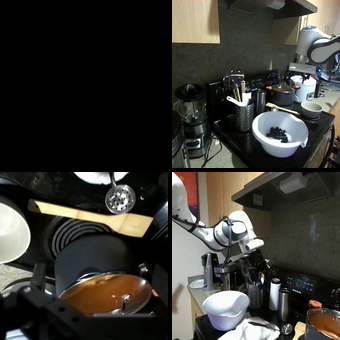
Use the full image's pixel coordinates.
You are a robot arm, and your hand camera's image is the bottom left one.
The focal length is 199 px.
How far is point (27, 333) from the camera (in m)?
0.112
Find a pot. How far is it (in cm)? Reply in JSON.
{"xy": [95, 255], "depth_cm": 43.5}
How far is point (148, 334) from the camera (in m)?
0.084
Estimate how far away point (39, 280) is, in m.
0.127
